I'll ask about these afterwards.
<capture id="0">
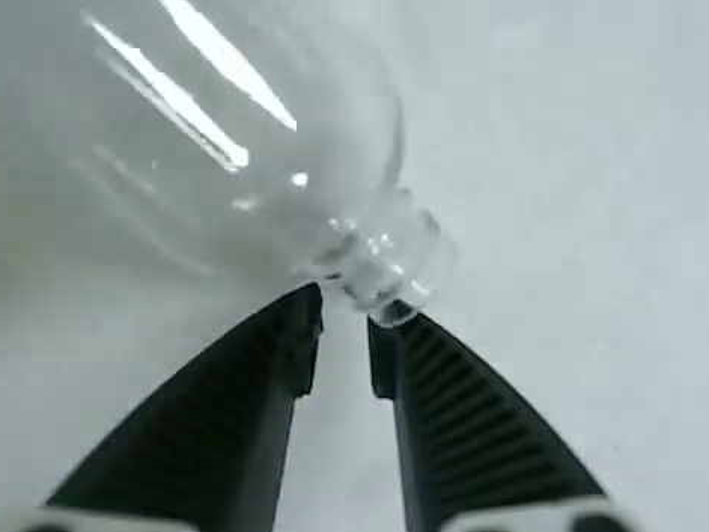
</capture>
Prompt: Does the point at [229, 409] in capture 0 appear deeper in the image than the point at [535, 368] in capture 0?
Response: no

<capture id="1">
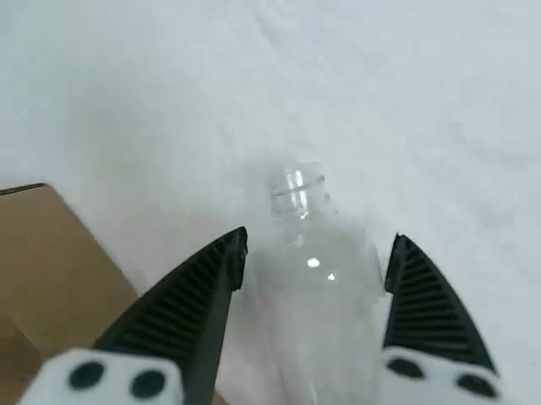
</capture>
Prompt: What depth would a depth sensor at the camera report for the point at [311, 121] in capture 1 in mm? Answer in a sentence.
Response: The point at [311, 121] in capture 1 sits 140 mm from the camera.

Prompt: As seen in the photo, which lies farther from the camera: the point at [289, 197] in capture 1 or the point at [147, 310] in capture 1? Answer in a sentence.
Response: When the point at [289, 197] in capture 1 and the point at [147, 310] in capture 1 are compared by camera distance, the farther is the point at [289, 197] in capture 1.

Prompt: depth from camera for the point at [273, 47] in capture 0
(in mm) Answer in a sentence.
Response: The point at [273, 47] in capture 0 appears at a camera distance of 119 mm.

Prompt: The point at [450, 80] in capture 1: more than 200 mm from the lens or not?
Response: no

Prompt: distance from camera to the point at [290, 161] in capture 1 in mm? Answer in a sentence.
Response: By my estimate, the point at [290, 161] in capture 1 is 146 mm from the camera.

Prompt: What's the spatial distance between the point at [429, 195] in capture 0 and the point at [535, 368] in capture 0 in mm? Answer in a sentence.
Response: The direct distance between the point at [429, 195] in capture 0 and the point at [535, 368] in capture 0 works out to 47 mm.

